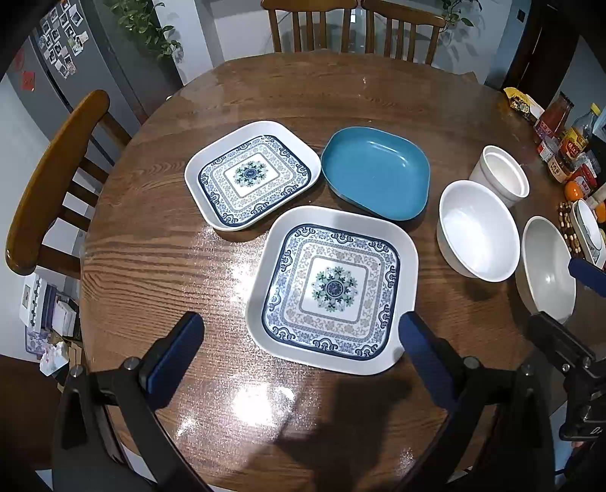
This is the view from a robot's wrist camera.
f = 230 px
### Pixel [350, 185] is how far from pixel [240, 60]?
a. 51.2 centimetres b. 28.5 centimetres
a. 51.2 centimetres

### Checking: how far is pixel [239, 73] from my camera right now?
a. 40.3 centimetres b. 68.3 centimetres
a. 40.3 centimetres

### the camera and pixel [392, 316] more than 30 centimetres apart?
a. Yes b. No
b. No

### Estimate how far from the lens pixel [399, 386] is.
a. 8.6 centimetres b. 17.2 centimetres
b. 17.2 centimetres

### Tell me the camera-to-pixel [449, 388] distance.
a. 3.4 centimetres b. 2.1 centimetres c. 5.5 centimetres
c. 5.5 centimetres

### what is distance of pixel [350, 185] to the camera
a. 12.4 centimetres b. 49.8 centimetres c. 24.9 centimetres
c. 24.9 centimetres

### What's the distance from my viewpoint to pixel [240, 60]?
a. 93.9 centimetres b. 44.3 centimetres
b. 44.3 centimetres

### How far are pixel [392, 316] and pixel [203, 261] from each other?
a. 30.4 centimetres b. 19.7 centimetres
b. 19.7 centimetres

